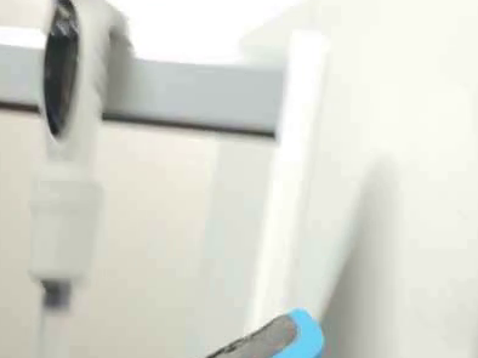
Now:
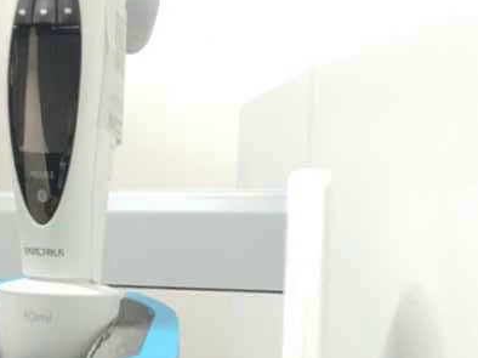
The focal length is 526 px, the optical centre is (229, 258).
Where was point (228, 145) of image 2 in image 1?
hidden
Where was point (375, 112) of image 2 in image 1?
[365, 14]
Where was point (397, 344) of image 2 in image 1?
[363, 207]
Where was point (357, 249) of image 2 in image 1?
[336, 136]
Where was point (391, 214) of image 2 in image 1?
[370, 98]
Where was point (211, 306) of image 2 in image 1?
[173, 267]
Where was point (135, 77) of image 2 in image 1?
hidden
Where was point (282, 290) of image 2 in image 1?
[276, 130]
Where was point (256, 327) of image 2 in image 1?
[231, 229]
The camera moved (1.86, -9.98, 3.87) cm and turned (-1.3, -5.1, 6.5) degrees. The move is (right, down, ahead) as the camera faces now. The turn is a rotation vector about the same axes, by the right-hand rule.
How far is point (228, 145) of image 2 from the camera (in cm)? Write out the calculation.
Match in image 1: hidden, so can't triangulate
Depth by eye ≈ 103.9 cm
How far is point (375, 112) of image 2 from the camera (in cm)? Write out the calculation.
Match in image 1: (365, 14)
Lens distortion: small
With the camera's turn undone = (365, 14) rotated by (1.3, 5.1, -6.5) degrees = (387, -24)
Disparity in y = -24 − 112 = -136 px
Pixels from centre = -24 − 258 = -282 px
Depth = (focal length × move down − pixels from centre × move ahead) / disparity = (526 × (-9.98) − (-282) × 3.87) / (-136) = (-5249.48 − (-1091.34)) / (-136) = -4158.14 / (-136) = 30.6 cm
